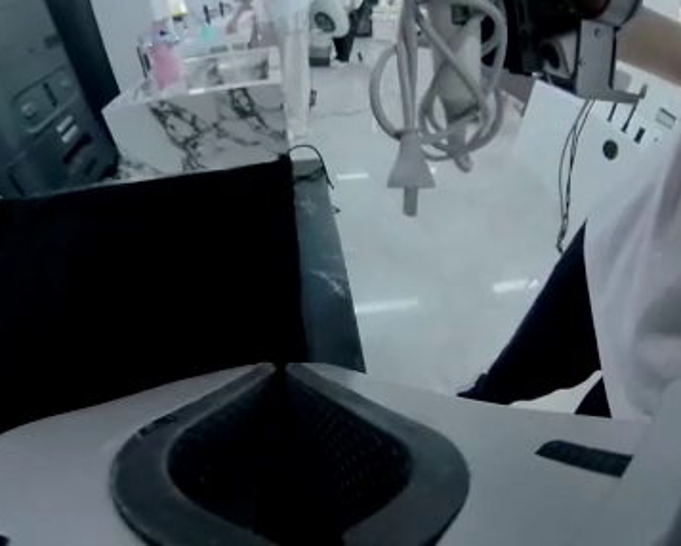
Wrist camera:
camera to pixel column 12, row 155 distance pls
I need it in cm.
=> 42.4
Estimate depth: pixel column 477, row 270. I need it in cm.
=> 124.5
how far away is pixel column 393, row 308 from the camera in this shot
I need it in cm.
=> 111.4
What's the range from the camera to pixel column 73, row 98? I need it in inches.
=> 23.7
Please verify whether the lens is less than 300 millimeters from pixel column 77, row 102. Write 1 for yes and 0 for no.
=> 0
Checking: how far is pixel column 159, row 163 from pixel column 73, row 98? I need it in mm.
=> 531
